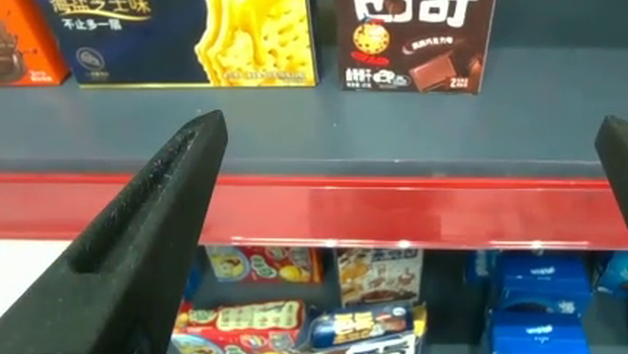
Operator: Determine whether the surface at column 603, row 40 is positioned at a distance of less than 50 cm from the camera. (yes/no)
Robot: Yes.
Operator: Where along the depth axis is the surface at column 31, row 177, counting from the camera? Use centimeters.
Robot: It's 27.9 cm away.
Operator: What depth does the camera see the surface at column 525, row 147 at? Use centimeters.
Robot: About 25.9 cm from the camera.
Operator: Of the two, the surface at column 457, row 164 and the surface at column 389, row 92, which one is farther back?
Robot: I think the surface at column 389, row 92.
Operator: Find the real distance, not the image one, between the surface at column 132, row 149 and the surface at column 603, row 40. Use centimeters.
Robot: My estimate is 33.1 cm.
Operator: the surface at column 525, row 117 further than 18 cm from cam
(yes/no)
Robot: Yes.
Operator: How far back from the lens is the surface at column 132, row 149? Use centimeters.
Robot: Estimated at 28.4 cm.
